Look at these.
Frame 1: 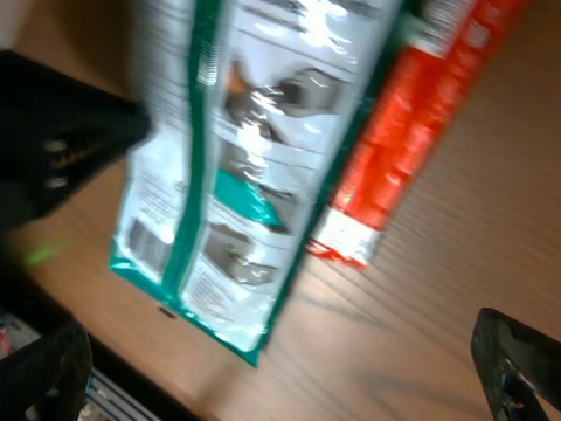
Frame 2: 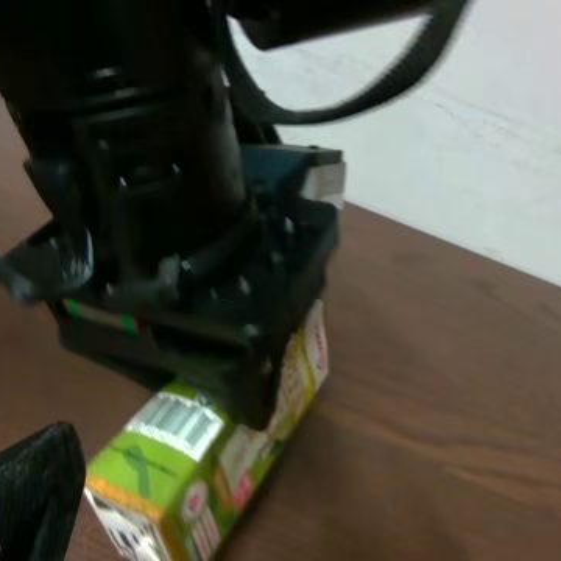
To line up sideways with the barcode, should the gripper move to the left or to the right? left
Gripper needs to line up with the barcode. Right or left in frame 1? left
